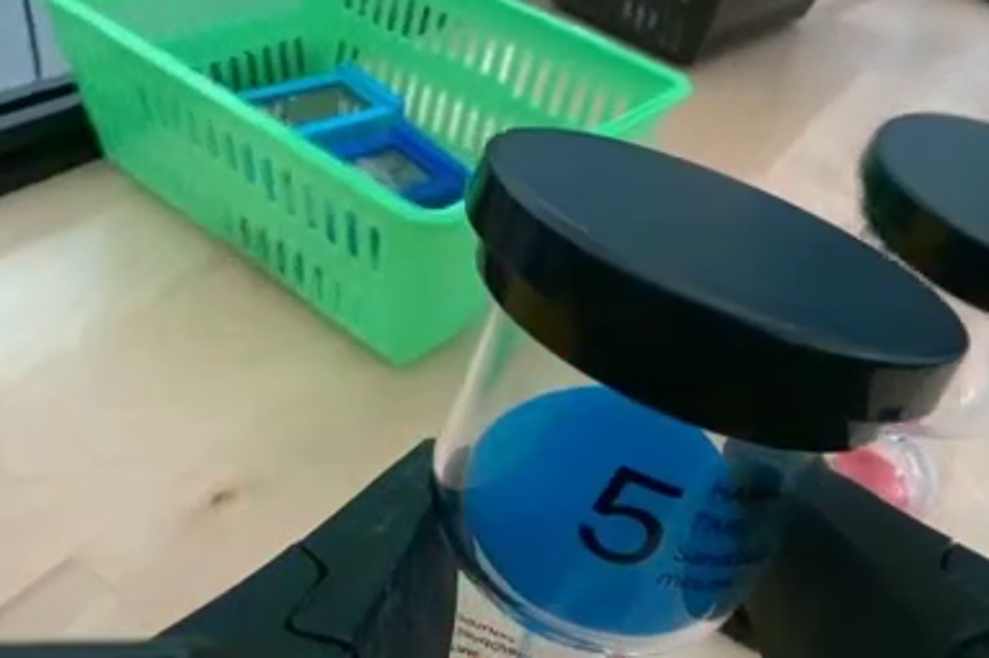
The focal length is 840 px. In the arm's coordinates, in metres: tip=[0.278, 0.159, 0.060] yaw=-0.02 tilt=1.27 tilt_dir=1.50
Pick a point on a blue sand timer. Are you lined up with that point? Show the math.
Blue sand timer: at (713, 313)
Going straight down, the gripper lands at: (589, 466)
Error right in the picture ≈ -0.002 m
Error up in the picture ≈ -0.027 m (as if seen from straight overhead; perspective puts the point's pixel above the landing spot)
Picture right, in the arm's axes = (cos(yaw), sin(yaw)) = (cos(-0.02), sin(-0.02)) = (1.000, -0.020)
Picture up, in the arm's axes = (-sin(yaw), cos(yaw)) = (0.020, 1.000)
Move = error right × picture right + error up × picture up = -0.002 × (1.000, -0.020) + (-0.027) × (0.020, 1.000) = (-0.003, -0.027) m
Goal = tip + move = (0.278, 0.159) + (-0.003, -0.027) = (0.275, 0.132) m
Length of the move = √((-0.003)² + (-0.027)²) = 0.027 m
Lined up (within 0.02 m)? 0.027 ≥ 0.02, so no
